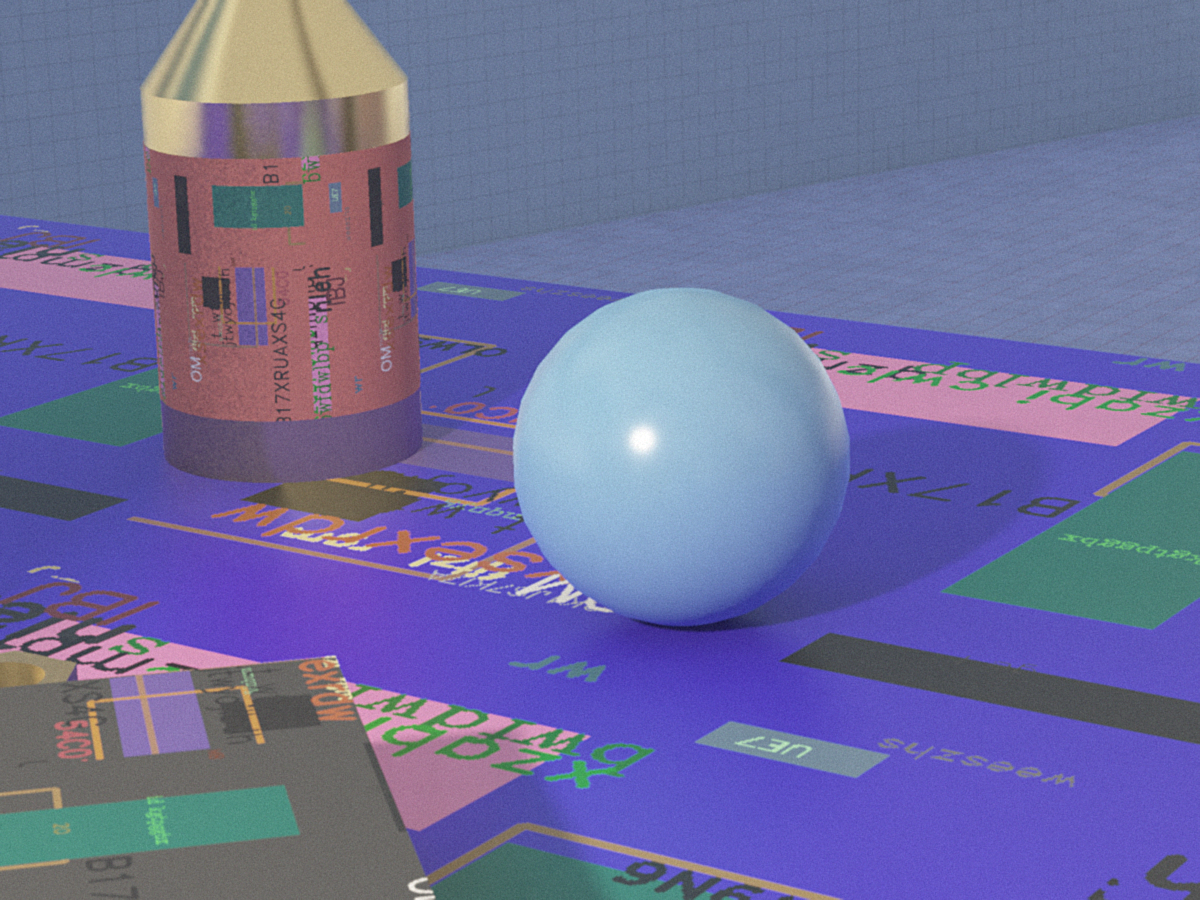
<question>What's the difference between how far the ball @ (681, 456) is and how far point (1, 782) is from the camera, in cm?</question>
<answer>12.1cm</answer>
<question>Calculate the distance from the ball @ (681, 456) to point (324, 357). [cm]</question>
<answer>16.0cm</answer>
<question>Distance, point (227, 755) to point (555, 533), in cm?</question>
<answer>14.1cm</answer>
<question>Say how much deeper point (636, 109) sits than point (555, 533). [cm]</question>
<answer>370.1cm</answer>
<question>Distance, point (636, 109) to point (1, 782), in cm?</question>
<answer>387.8cm</answer>
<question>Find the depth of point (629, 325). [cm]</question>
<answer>57.7cm</answer>
